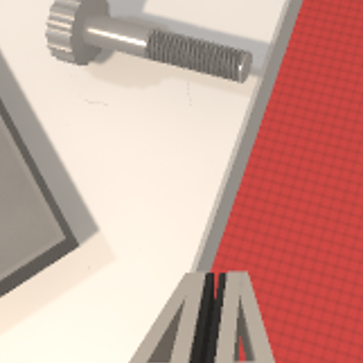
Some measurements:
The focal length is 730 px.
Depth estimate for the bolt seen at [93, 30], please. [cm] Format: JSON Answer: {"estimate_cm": 35.1}
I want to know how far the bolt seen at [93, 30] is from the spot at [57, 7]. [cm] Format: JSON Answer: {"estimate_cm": 1.9}
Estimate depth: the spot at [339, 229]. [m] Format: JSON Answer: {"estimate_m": 1.268}
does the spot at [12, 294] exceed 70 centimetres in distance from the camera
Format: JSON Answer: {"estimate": false}
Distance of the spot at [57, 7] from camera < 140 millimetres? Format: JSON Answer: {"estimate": false}
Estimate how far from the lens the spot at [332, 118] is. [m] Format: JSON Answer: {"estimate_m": 1.329}
